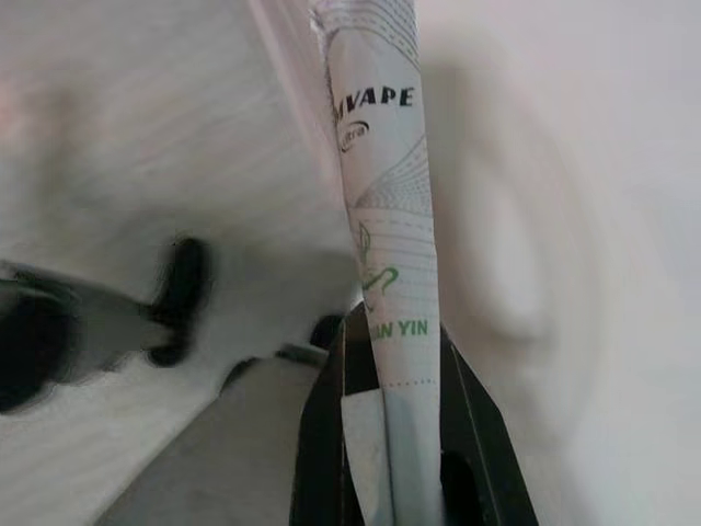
How far from the camera would you say pixel <348, 414> is? Reply in plain English. -> It's roughly 2.6 inches from the lens.
please estimate depth for pixel <402, 239>
Reply in plain English. -> I'd estimate 2.5 inches.
Depth estimate for pixel <404, 220>, please. Reply in plain English. -> About 2.5 inches from the camera.
I'd like the distance from the camera to pixel <364, 79>. Reply in plain English. -> Around 2.5 inches.
